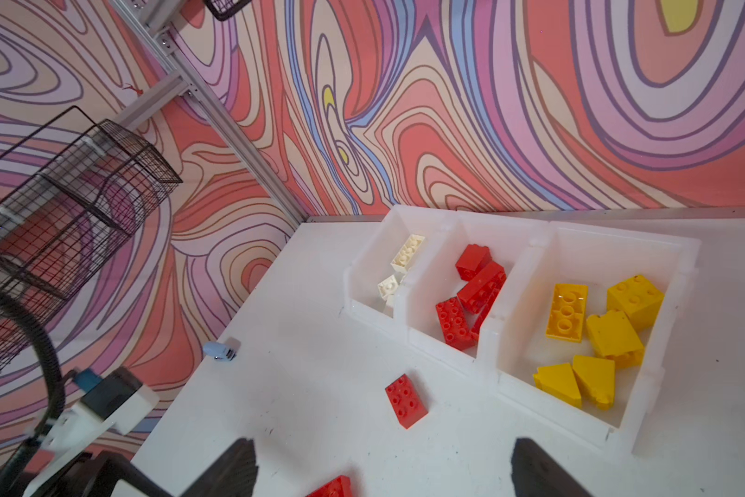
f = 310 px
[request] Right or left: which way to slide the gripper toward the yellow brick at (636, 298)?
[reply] right
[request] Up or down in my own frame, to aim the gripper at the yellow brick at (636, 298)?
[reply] down
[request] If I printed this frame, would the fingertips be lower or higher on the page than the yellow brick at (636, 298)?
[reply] lower
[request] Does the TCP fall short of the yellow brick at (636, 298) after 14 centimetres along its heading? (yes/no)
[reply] yes
